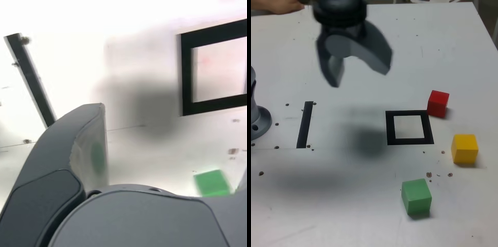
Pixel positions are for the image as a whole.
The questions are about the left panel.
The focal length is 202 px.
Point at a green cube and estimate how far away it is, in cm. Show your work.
Pixel: (211, 182)
Edges: (197, 188), (227, 180)
Apparent size = sqrt((227 - 197)**2 + (188 - 180)**2) = 31 px
True size ~ 4.6 cm
Distance = focal length * true size / apparent size = 202 * 4.6 / 31 = 30.0 cm
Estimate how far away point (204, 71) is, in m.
0.238
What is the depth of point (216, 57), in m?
0.228
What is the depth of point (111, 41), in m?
0.225
